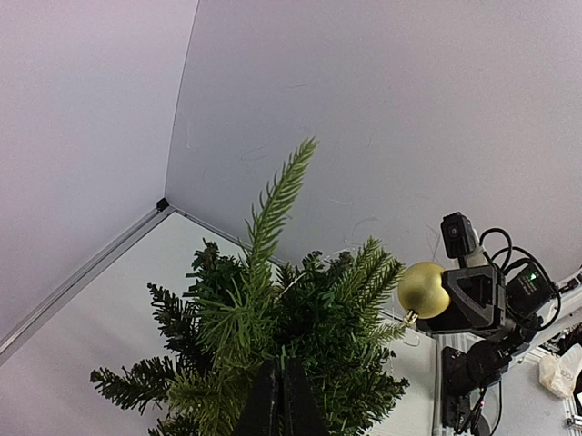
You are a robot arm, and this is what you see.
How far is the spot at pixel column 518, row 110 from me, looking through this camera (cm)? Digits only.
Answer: 41.4
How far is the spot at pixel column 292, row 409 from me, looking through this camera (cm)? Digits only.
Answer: 6.4
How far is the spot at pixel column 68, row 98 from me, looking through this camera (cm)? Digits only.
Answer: 35.1
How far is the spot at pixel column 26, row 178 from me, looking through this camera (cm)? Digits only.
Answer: 33.5
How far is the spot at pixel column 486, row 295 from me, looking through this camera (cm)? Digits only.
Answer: 26.5
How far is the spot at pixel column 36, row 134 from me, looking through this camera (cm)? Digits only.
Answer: 32.4
